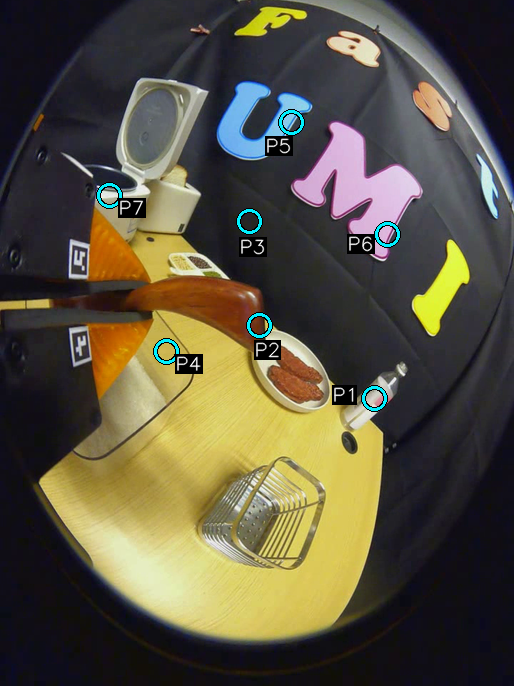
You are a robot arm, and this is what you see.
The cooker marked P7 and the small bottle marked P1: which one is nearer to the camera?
The cooker.
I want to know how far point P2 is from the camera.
0.102 meters or so.
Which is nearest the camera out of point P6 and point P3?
That's point P6.
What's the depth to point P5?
Somewhere near 0.427 meters.
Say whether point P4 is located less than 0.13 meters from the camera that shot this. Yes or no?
no
